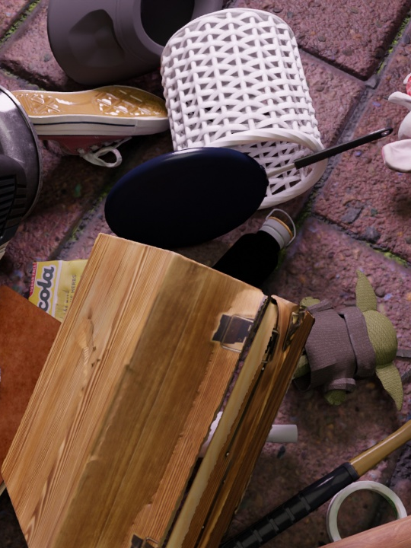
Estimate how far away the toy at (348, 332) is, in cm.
86.0
